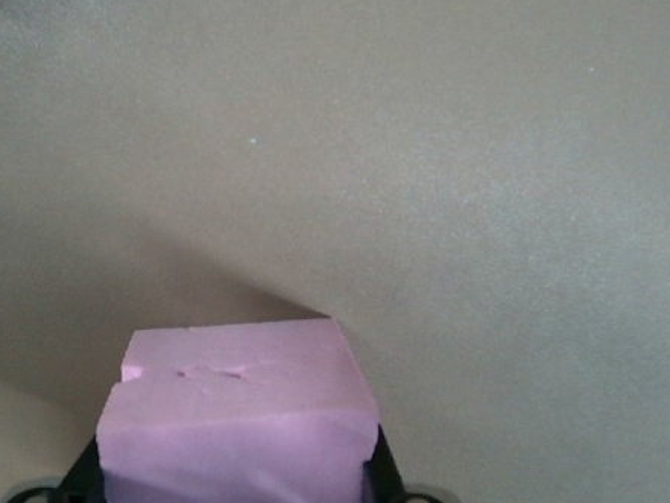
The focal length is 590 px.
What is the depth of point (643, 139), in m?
0.179
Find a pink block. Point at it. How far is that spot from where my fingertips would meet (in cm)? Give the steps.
Where the fingertips would meet: pixel (242, 467), depth ≈ 16.4 cm
Pink block: pixel (236, 435), depth ≈ 12.5 cm
Forward = object depth - fingertip depth = 12.5 - 16.4 = -3.9 cm
Right of the fingertips ≈ 0.1 cm
Down from the fingertips ≈ -2.2 cm
Total distance = sqrt(forward^2 + right^2 + down^2) = sqrt((-3.9)^2 + 0.1^2 + (-2.2)^2) = 4.5 cm
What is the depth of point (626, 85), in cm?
17.5
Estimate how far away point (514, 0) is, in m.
0.168
